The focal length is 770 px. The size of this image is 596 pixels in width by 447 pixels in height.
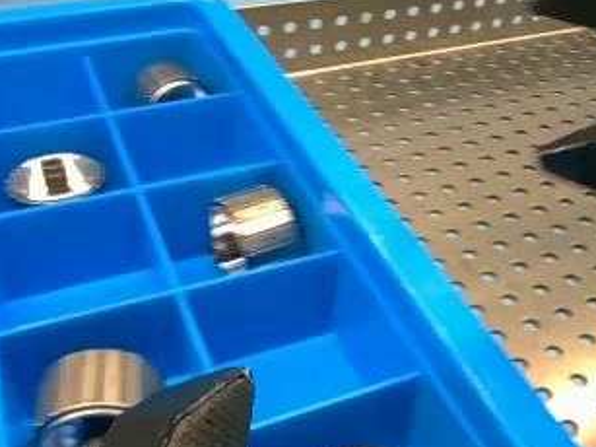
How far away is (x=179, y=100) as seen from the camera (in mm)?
325

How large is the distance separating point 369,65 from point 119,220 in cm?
22.0

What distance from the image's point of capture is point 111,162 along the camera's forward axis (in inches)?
11.76

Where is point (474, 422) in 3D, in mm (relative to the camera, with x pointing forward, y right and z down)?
(180, 43, 49)

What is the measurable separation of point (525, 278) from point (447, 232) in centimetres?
3.7

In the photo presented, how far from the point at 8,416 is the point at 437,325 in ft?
0.384

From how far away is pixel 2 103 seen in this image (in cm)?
32.4

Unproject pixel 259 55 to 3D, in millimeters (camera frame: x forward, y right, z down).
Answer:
(311, -15, -66)

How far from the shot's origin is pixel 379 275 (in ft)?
0.718

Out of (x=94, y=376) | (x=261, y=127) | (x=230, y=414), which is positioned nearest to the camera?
(x=230, y=414)

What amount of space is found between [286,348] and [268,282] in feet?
0.100

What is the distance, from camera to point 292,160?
0.269 metres

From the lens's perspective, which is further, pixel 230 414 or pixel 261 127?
pixel 261 127

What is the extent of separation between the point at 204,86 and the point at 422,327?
0.173 metres

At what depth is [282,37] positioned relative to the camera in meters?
0.447

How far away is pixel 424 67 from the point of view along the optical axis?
0.455m

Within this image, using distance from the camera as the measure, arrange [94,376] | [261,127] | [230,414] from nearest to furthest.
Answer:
[230,414] < [94,376] < [261,127]

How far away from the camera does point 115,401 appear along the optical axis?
0.207m

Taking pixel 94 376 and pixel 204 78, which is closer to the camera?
pixel 94 376

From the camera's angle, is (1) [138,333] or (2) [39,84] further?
(2) [39,84]

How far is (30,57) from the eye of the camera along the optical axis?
32.2cm

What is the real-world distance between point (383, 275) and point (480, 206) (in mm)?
132

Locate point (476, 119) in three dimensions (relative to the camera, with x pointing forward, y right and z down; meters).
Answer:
(0.405, 0.095, -0.055)
